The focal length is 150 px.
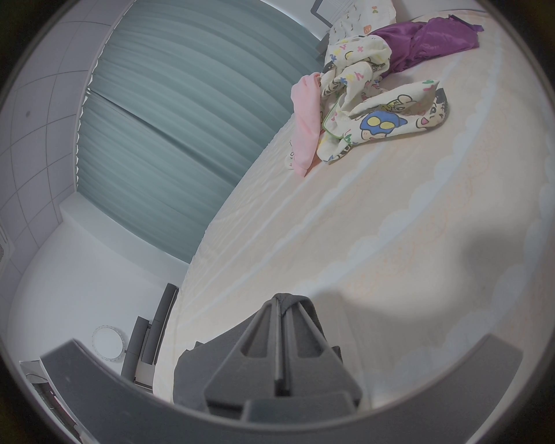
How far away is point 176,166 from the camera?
1.361 m

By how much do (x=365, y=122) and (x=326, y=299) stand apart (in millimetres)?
174

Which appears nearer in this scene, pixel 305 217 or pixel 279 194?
pixel 305 217

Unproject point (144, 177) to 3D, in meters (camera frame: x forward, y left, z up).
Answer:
(1.382, 1.575, 0.529)

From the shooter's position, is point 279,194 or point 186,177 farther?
point 186,177

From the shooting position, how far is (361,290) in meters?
0.082

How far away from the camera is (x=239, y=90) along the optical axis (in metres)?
1.017

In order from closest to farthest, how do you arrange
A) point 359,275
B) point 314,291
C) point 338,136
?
1. point 359,275
2. point 314,291
3. point 338,136

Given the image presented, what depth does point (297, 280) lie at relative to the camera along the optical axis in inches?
5.19

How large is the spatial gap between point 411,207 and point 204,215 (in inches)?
77.04

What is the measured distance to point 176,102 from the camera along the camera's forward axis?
38.99 inches

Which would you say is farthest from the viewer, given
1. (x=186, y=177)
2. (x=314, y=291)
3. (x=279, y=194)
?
(x=186, y=177)

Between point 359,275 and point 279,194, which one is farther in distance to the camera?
point 279,194

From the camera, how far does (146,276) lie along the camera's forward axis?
171.8 centimetres

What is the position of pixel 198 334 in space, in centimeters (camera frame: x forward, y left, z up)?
(25.3, 16.8, -24.1)

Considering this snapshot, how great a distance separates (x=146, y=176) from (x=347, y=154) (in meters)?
2.084

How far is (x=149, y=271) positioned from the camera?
173.9cm

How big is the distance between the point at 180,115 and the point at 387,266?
1732 millimetres

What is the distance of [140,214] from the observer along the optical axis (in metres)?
1.651

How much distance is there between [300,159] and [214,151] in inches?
55.46

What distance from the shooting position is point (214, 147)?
1302 mm

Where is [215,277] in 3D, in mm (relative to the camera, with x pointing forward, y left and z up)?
(346, 154, -138)

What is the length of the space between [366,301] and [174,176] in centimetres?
188.0
